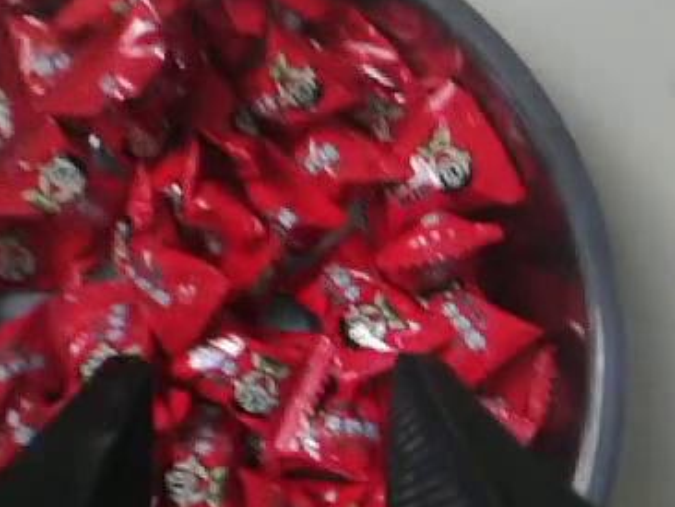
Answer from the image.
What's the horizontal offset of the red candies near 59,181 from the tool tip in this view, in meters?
Left by 0.052 m

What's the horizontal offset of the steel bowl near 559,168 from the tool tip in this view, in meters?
Right by 0.068 m

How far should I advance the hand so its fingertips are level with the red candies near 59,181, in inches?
~4.4 in

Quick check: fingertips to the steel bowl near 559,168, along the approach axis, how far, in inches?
~3.9 in

